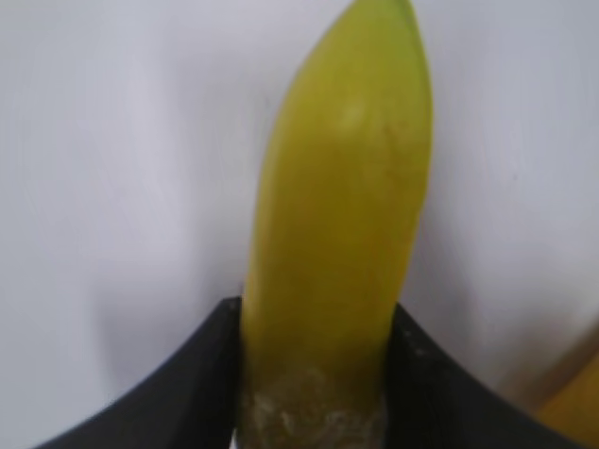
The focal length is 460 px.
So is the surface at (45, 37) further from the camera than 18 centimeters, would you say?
no
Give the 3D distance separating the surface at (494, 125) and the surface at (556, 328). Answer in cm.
7.6
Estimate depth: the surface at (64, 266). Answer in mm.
158
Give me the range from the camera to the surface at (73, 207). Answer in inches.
6.0
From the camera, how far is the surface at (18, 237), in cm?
15.4
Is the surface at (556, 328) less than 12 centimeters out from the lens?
no
